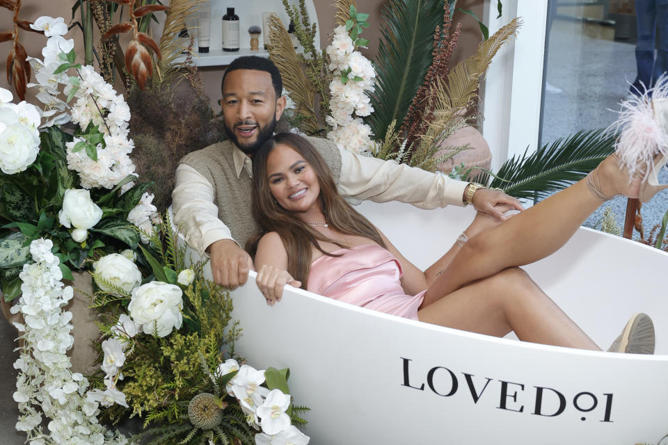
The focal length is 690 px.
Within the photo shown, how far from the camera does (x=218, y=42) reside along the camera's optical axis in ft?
12.0

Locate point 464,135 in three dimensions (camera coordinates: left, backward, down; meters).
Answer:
(-0.59, -3.15, -0.40)

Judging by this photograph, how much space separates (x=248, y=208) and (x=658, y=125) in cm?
133

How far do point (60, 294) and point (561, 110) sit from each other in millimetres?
2662

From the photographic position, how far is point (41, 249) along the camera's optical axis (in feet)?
6.42

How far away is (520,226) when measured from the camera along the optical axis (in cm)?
188

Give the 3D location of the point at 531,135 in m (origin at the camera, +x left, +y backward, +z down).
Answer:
(-1.04, -3.64, -0.46)

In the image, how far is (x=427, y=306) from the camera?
86.4 inches

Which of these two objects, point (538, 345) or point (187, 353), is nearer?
point (538, 345)

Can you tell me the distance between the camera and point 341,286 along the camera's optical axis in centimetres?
221

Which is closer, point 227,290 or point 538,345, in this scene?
point 538,345

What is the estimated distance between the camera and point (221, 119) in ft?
9.11

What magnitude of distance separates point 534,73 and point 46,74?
2.37 m

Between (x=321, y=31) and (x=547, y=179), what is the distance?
1425mm

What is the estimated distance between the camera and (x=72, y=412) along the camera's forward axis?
207cm

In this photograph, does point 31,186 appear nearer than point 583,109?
Yes

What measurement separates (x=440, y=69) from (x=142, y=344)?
5.86 ft

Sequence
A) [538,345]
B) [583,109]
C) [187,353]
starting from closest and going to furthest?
[538,345]
[187,353]
[583,109]

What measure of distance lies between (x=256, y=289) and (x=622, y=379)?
3.19 feet

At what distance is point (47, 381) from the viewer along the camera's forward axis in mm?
2021

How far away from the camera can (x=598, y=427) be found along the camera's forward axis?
164 centimetres

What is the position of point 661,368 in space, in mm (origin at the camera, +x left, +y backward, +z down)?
(-729, -1542, 325)

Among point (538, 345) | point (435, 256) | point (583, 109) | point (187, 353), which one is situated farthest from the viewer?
point (583, 109)
